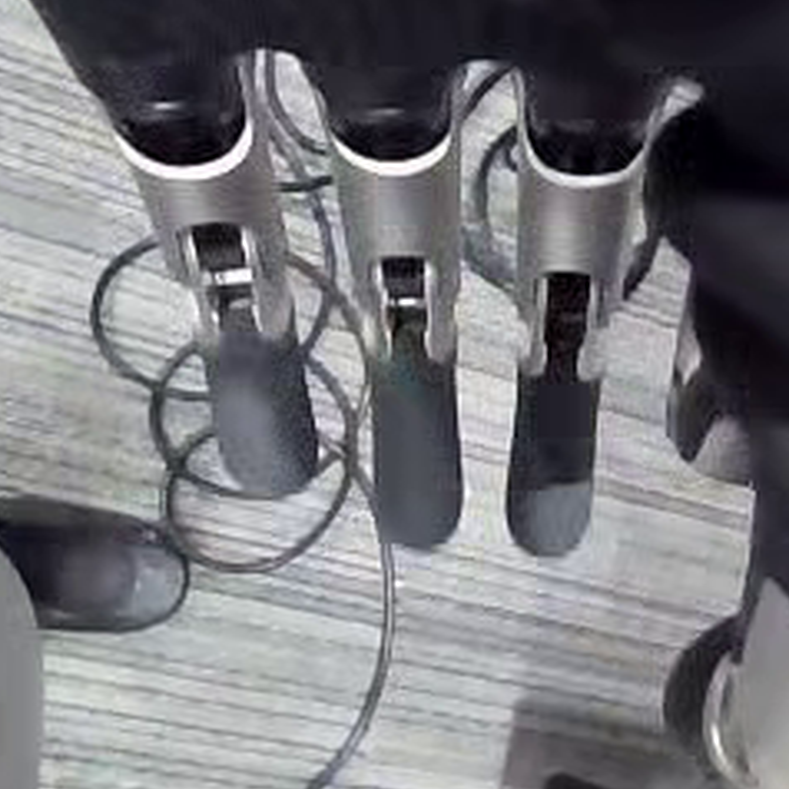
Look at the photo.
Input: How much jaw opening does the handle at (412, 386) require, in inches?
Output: 0.5 inches
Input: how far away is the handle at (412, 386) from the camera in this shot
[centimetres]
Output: 15.2 centimetres
